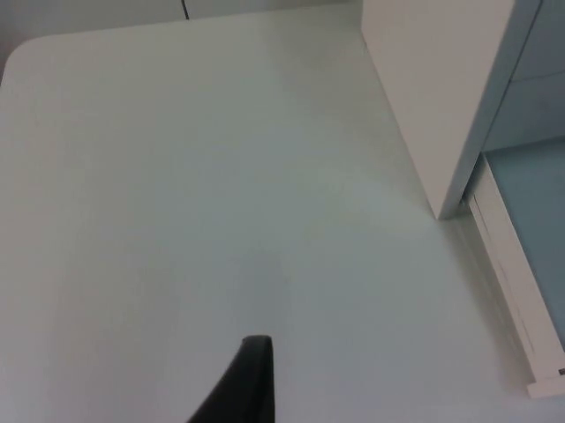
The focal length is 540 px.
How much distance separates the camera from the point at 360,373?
0.432 meters

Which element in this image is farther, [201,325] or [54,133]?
[54,133]

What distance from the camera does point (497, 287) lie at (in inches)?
18.15

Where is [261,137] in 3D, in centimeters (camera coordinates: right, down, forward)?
(-2.5, -8.7, 56.1)

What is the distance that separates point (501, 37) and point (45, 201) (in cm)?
43.4

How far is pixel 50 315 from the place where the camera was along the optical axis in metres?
0.475

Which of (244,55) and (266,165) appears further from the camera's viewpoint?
(244,55)

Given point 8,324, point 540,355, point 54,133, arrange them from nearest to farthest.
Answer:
point 540,355, point 8,324, point 54,133

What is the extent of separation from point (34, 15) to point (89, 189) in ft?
0.823

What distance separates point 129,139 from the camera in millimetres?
571

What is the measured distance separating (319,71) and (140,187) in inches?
9.20

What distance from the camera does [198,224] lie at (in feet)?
1.683

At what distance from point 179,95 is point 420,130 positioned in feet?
0.881

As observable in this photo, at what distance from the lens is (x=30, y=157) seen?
0.567 meters

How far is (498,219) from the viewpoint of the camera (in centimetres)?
42.5

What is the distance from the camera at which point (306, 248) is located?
0.492m

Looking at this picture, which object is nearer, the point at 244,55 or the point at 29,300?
the point at 29,300

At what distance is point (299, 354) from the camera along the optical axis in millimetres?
442

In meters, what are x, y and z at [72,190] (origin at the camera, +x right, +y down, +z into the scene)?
(-0.212, -0.030, 0.542)

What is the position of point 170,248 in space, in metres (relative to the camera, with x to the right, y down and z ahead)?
(-0.107, 0.025, 0.501)

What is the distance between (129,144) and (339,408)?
338 millimetres

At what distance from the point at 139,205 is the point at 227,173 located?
0.297 ft

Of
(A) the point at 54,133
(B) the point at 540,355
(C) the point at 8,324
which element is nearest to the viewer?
(B) the point at 540,355
